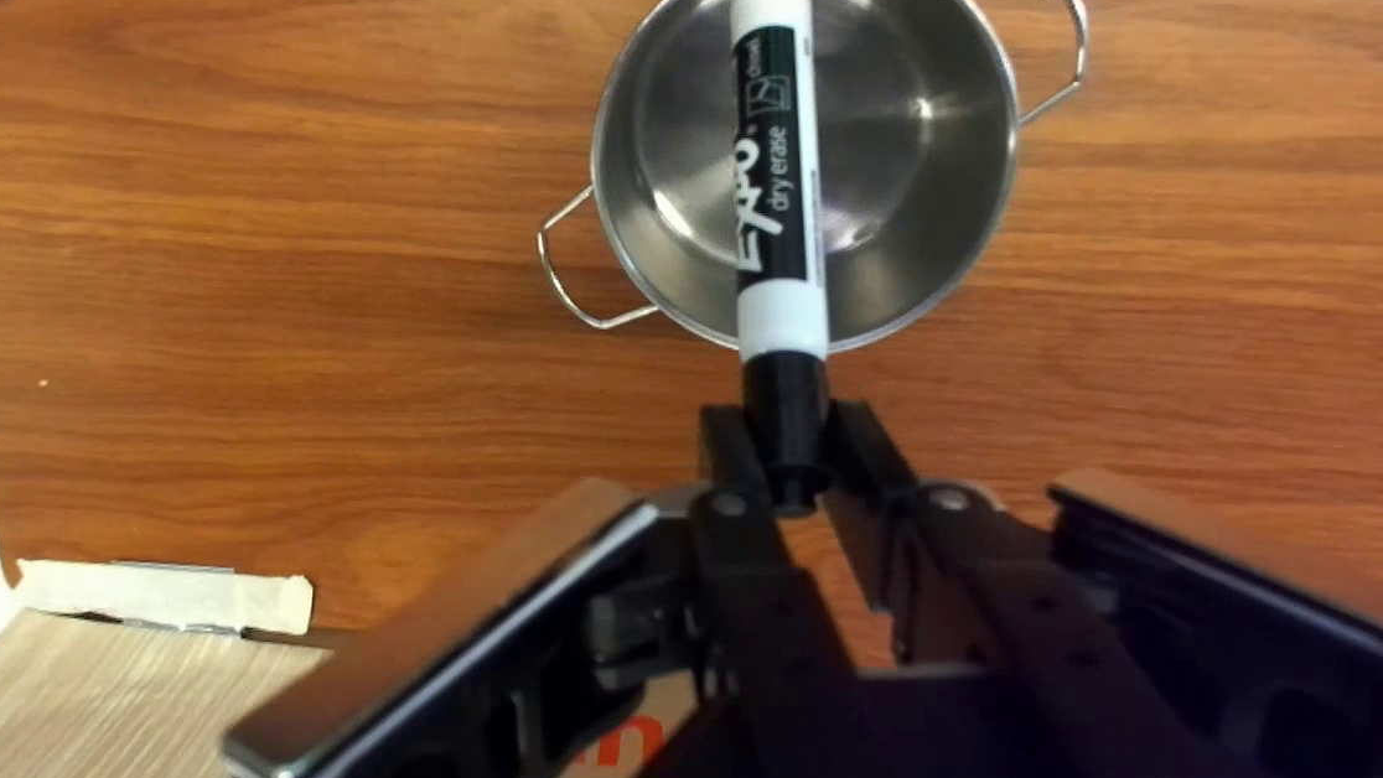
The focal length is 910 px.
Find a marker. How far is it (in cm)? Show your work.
Location: (780, 249)
Edge pixels: (736, 245), (822, 241)
Size in pixels = √((822 − 736)² + (245 − 241)²) = 86 px
Physical size ≈ 1.7 cm
Depth = focal length × physical size ÷ size in pixels = 910 × 1.7 ÷ 86 = 18.0 cm
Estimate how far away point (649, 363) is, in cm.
30.2
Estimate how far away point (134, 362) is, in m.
0.32
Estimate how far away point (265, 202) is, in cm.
29.0
